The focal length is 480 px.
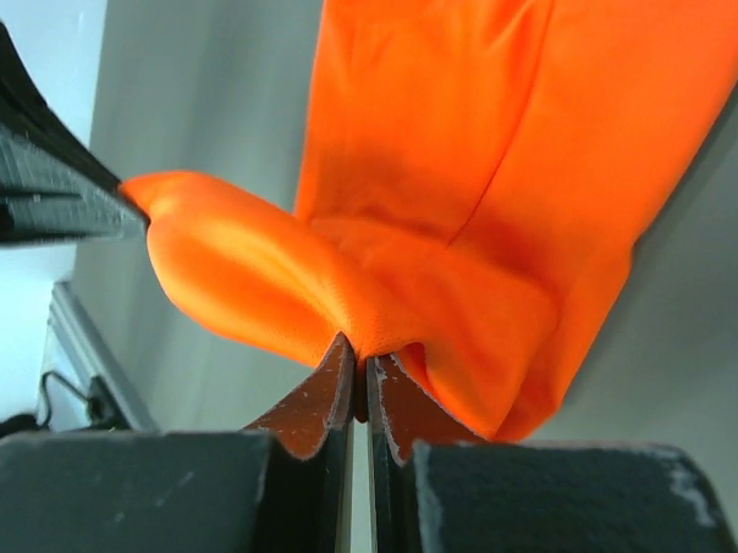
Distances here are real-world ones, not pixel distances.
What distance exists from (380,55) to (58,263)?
704 millimetres

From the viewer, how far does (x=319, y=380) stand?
0.336 feet

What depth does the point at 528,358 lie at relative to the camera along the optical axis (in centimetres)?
21.2

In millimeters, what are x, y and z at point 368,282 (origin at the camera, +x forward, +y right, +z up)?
(145, 0, -2)

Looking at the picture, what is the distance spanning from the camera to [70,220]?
0.796ft

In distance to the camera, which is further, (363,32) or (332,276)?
(363,32)

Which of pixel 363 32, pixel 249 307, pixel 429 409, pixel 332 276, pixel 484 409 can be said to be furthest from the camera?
pixel 363 32

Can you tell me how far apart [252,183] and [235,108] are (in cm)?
6.7

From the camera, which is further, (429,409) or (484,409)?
(484,409)

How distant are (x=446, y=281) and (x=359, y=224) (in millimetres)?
74

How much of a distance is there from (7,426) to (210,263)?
49.1 cm

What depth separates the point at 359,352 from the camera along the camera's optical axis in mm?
123

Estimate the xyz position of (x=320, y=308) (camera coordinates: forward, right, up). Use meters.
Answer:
(0.148, -0.015, -0.010)

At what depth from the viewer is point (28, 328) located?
78.5cm

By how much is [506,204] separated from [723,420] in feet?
0.419

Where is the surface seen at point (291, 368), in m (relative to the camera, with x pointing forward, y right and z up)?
(0.369, -0.060, -0.070)

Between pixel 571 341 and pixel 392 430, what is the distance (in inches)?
6.58

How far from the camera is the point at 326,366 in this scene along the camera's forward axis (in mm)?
111

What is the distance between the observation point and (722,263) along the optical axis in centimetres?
18.3

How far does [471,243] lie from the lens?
0.812ft

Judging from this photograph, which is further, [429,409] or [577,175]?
[577,175]

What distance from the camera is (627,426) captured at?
0.693 feet

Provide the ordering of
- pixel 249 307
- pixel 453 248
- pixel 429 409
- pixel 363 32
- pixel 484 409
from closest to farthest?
pixel 429 409 < pixel 249 307 < pixel 484 409 < pixel 453 248 < pixel 363 32
